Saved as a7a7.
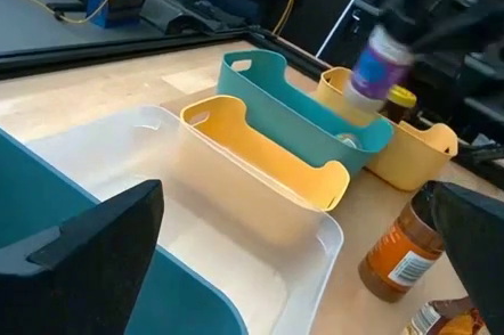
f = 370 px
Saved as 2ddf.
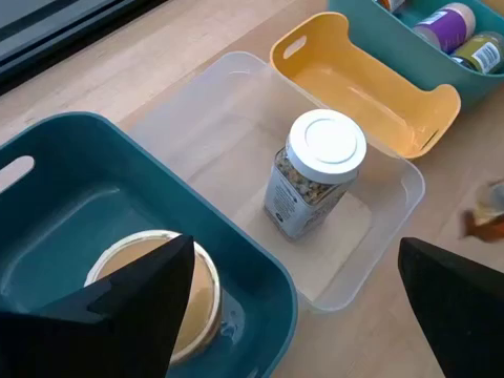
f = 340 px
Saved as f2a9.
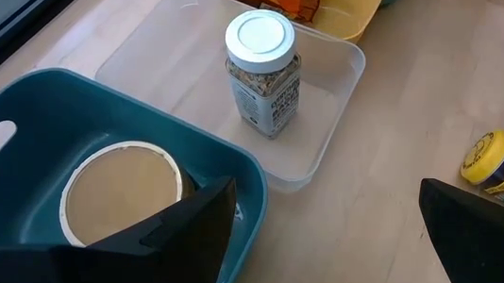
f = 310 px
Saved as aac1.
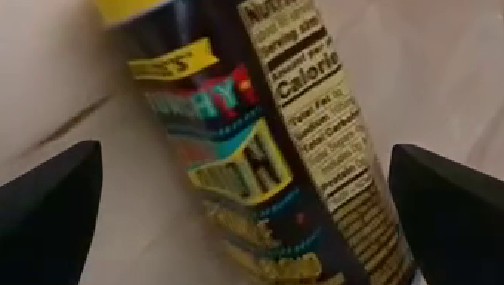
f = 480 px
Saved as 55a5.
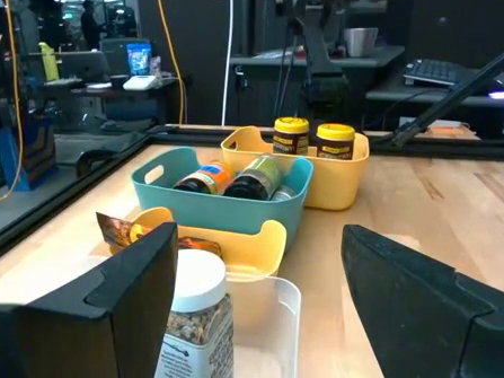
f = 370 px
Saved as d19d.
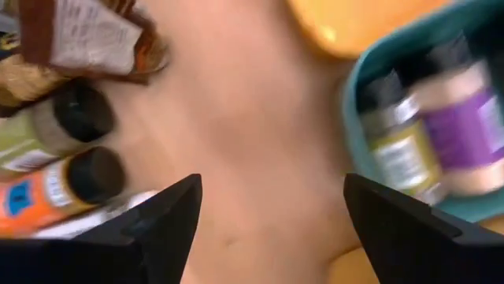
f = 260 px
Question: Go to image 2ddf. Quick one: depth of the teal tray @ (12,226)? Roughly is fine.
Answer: 24 cm

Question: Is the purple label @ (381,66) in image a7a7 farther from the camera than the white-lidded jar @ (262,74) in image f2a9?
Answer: yes

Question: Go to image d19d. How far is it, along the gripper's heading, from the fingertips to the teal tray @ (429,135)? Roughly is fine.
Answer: 8 cm

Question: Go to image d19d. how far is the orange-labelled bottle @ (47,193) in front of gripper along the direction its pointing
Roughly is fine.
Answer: 7 cm

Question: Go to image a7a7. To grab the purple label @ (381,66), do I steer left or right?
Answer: right

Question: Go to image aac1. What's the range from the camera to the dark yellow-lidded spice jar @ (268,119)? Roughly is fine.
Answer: 11 cm

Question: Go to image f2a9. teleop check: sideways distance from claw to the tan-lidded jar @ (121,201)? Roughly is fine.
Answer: 10 cm left

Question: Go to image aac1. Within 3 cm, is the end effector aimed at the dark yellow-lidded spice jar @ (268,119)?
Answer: yes

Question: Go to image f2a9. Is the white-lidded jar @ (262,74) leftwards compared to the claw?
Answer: yes

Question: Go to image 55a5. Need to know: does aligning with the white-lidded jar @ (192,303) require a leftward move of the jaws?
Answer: yes

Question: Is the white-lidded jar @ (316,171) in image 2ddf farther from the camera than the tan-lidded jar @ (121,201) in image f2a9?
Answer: yes

